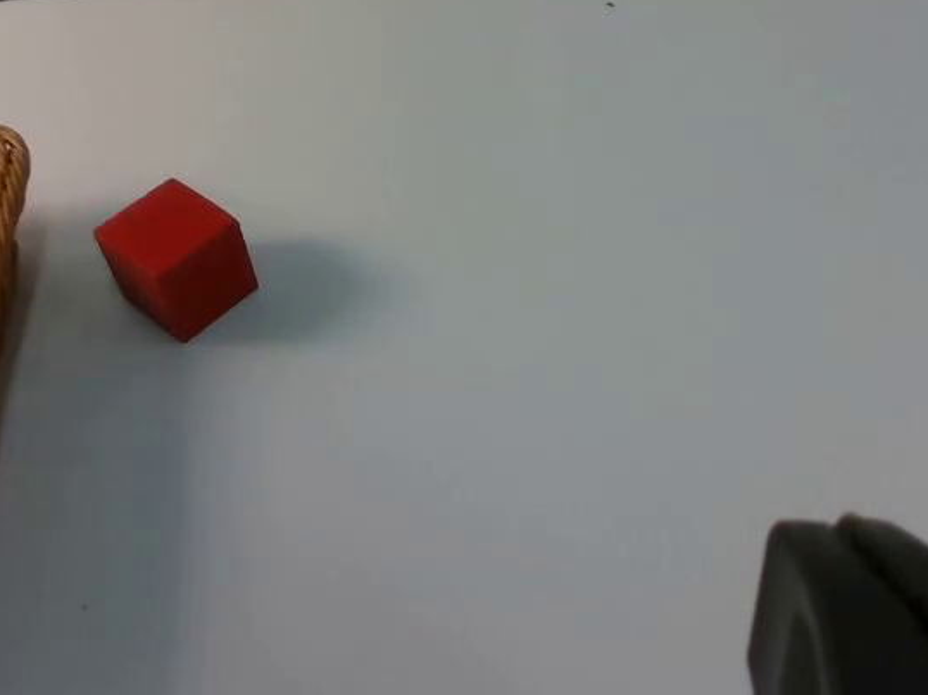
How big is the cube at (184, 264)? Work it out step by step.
Actual size ≈ 6.9 cm
Edge pixels: (137, 200), (222, 315)
Size in the image = √((222 − 137)² + (315 − 200)²) = 143 px
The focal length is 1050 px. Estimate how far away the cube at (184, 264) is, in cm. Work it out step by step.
Depth = focal length × actual size / size in the image = 1050 × 6.9 / 143 = 50.7 cm
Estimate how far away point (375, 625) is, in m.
0.414
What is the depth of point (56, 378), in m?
0.510
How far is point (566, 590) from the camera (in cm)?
41.8
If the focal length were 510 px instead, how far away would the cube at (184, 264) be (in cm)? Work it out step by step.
Depth = focal length × actual size / size in the image = 510 × 6.9 / 143 = 24.6 cm
